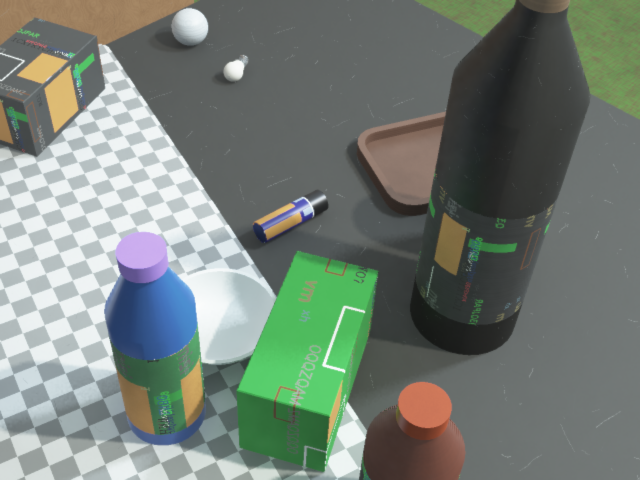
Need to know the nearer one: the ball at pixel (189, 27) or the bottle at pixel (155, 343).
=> The bottle
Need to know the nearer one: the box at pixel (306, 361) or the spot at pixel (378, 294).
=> The box at pixel (306, 361)
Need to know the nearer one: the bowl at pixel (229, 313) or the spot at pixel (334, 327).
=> The spot at pixel (334, 327)
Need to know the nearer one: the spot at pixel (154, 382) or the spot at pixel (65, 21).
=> The spot at pixel (154, 382)
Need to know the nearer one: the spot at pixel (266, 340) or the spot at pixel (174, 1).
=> The spot at pixel (266, 340)
